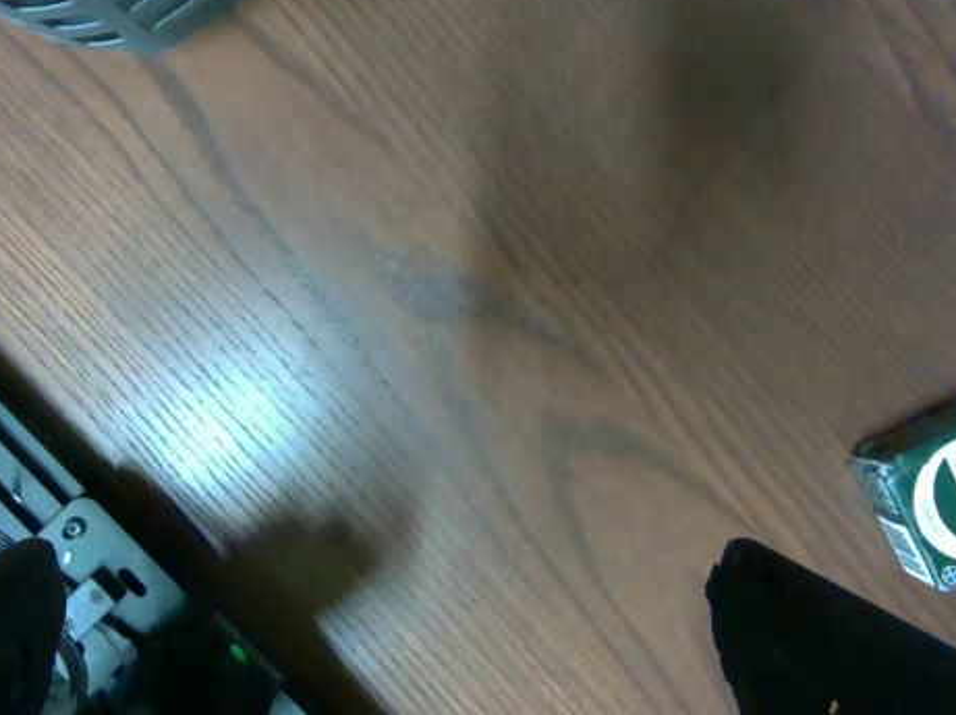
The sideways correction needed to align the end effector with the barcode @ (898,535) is 0.231 m right.
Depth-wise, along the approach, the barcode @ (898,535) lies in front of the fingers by 0.159 m.
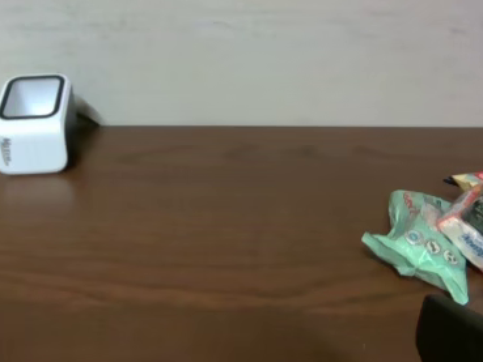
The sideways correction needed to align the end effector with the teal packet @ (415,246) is 0.177 m right.
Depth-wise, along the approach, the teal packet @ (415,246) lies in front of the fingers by 0.214 m.
